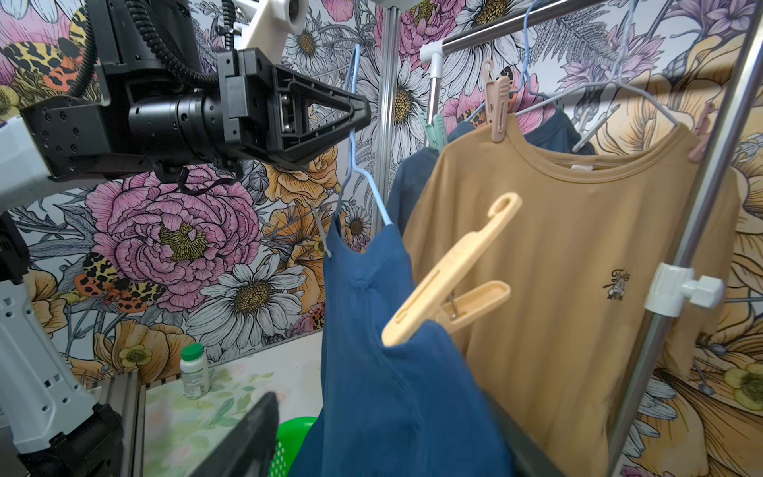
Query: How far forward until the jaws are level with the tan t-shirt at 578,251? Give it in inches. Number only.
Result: 9.1
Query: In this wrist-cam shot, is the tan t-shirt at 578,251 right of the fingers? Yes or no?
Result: Yes.
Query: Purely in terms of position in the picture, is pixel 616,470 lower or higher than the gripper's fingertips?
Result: Lower.
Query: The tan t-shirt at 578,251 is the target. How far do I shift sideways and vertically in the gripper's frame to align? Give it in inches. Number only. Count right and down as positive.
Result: (9.8, 2.4)
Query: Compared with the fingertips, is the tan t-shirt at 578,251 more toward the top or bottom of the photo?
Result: Top.
